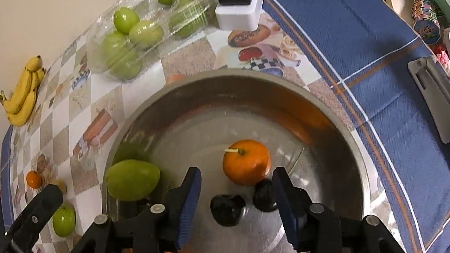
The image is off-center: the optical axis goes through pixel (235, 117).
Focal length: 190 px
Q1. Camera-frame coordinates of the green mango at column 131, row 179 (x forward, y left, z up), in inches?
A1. [5.6, 3.5, -1.9]

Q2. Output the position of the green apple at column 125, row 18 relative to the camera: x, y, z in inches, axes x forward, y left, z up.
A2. [8.9, 6.4, 6.1]

